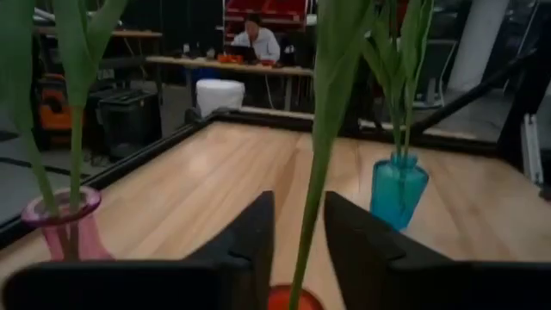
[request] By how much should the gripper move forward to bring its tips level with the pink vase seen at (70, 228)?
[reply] 1.2 in
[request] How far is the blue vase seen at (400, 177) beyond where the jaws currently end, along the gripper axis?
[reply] 8.9 in
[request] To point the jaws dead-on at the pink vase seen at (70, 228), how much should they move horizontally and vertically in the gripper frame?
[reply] Left: 4.9 in; down: 1.3 in
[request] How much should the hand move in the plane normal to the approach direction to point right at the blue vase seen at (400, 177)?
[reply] Right: 5.7 in; down: 3.5 in
